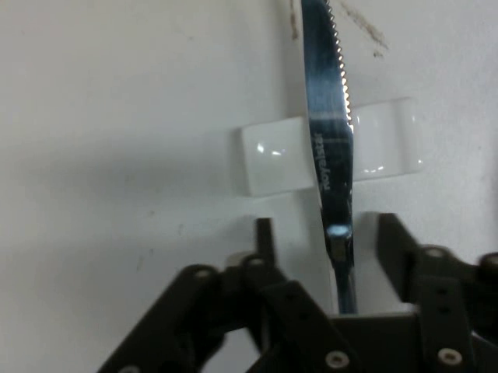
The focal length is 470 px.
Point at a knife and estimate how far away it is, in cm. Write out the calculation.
Position in the image: (331, 128)
Opposite edges: (312, 158), (353, 153)
Size in the image = √((353 - 312)² + (158 - 153)²) = 41 px
Actual size ≈ 1.6 cm
Distance = focal length · actual size / size in the image = 470 · 1.6 / 41 = 18.3 cm
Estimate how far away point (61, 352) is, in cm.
22.7
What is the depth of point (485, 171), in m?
0.206
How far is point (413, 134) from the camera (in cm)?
19.5
